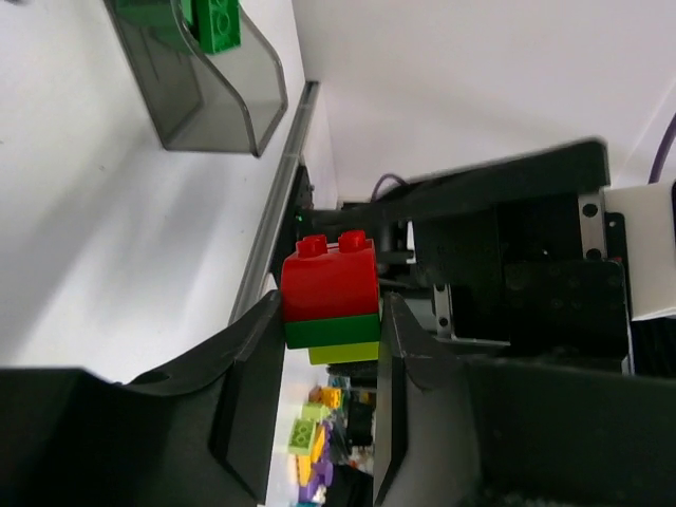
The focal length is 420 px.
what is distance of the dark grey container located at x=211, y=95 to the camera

23.2 centimetres

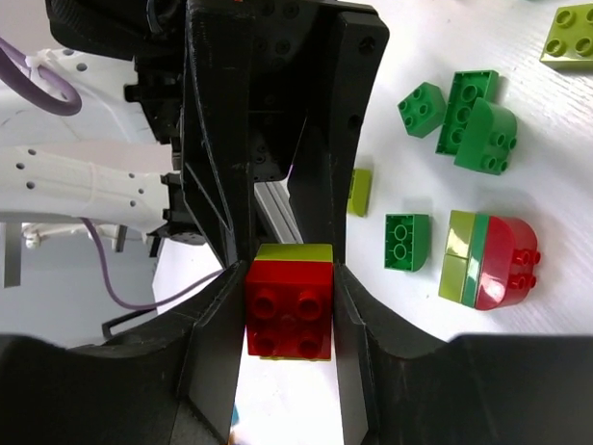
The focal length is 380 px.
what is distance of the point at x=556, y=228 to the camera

23.5 centimetres

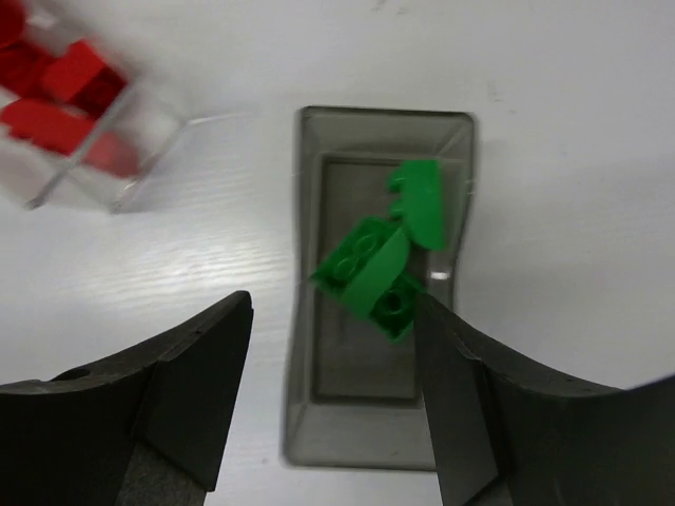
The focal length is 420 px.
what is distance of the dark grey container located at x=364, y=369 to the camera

24.4 centimetres

